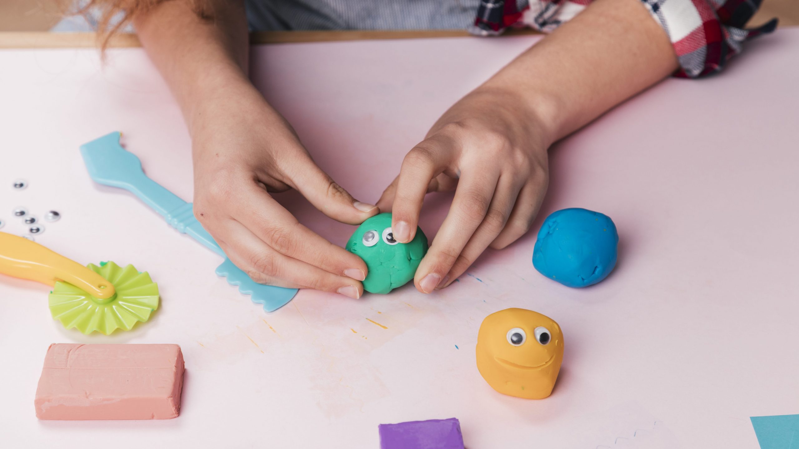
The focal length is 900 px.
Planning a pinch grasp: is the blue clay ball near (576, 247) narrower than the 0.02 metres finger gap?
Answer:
no
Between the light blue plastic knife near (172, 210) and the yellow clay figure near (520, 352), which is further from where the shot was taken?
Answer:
the light blue plastic knife
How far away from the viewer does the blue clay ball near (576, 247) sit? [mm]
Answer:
about 439 millimetres
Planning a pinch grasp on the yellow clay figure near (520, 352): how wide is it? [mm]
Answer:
about 43 millimetres
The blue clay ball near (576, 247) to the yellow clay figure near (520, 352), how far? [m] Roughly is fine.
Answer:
about 0.07 metres
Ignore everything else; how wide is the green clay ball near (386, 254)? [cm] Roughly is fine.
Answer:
about 4 centimetres
